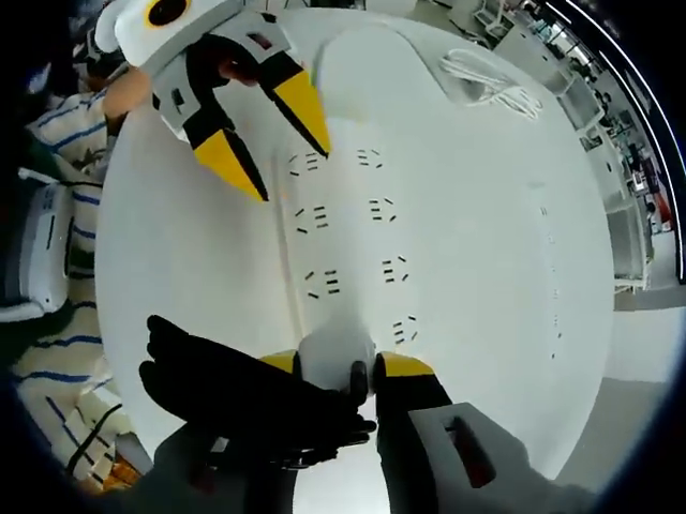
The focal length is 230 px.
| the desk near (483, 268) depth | 20 centimeters |
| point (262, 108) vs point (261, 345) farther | Point (262, 108) |
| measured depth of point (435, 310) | 19 centimeters |
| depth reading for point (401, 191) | 20 centimeters |
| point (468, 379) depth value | 18 centimeters |
